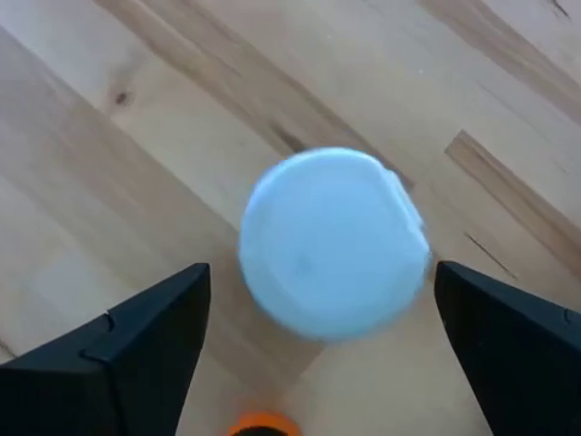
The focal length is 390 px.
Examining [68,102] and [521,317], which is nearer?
[521,317]

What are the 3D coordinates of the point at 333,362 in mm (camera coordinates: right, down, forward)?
(17, 56, 153)

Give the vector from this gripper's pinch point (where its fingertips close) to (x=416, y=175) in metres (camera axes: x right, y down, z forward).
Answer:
(0.037, -0.034, 0.043)

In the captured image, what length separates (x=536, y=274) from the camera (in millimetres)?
151

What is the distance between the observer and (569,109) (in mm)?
150

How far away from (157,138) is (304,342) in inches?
3.85

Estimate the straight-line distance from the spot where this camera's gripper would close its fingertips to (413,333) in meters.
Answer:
0.062

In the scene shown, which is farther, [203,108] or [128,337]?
[203,108]

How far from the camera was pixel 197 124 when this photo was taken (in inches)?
6.08

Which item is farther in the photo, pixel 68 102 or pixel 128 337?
pixel 68 102

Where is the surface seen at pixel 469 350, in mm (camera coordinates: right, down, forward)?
(42, 31, 91)

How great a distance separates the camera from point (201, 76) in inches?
6.08

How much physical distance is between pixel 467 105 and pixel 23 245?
183 millimetres

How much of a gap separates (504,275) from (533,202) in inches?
1.19

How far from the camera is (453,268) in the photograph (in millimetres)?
100

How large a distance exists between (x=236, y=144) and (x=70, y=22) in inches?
3.25

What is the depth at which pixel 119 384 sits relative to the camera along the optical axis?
62 millimetres

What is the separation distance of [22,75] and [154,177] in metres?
0.067

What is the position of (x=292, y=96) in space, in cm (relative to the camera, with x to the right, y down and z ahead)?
(0.1, -4.7, 15.3)

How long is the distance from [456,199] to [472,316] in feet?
0.240

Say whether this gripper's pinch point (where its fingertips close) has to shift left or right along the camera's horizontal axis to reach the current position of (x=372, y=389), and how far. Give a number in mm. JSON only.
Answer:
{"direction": "right", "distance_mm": 20}

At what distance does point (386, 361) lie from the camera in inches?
6.01

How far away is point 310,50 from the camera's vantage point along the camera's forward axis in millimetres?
153

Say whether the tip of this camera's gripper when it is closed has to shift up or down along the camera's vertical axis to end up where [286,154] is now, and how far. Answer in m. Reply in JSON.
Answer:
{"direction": "up", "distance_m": 0.043}

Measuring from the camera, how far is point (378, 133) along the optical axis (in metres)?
0.152
